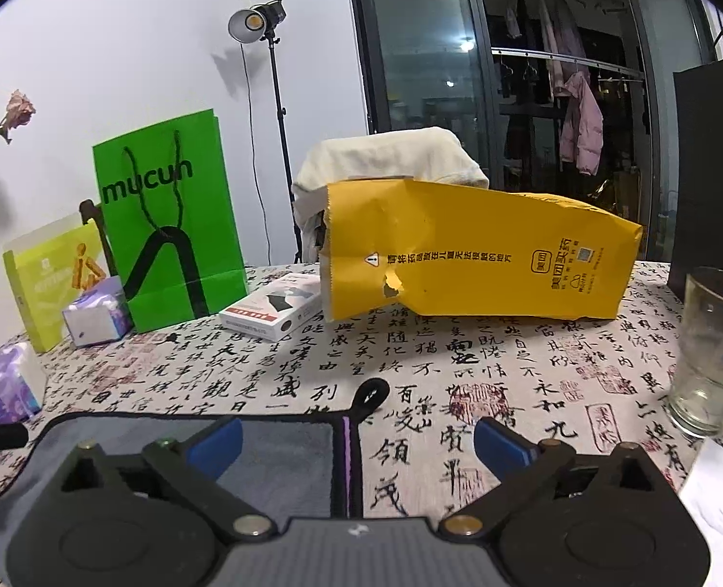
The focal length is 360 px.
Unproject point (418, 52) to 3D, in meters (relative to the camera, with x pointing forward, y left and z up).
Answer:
(1.622, -0.306, 1.322)

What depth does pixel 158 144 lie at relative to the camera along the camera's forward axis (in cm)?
37.4

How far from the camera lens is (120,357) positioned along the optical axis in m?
0.381

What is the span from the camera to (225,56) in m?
1.418

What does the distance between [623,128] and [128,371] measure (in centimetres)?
405.7

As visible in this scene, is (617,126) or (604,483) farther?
(617,126)

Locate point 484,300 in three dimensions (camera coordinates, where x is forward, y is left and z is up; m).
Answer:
(0.298, -0.106, -0.004)

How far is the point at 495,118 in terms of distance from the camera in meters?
1.668

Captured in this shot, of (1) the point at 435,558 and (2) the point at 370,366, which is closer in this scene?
(1) the point at 435,558

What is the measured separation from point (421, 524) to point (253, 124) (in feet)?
5.992

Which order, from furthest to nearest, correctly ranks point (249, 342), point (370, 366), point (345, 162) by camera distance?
point (345, 162) → point (249, 342) → point (370, 366)

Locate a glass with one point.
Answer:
(707, 348)

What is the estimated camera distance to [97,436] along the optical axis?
22.4 cm

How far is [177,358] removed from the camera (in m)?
0.361

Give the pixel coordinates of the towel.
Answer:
(281, 450)

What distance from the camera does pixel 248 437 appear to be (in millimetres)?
222

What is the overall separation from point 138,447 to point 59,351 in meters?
0.383

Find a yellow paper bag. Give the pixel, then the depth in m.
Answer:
(475, 252), 0.282 m

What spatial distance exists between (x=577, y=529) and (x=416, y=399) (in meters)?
0.221

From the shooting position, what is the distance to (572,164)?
2570 mm
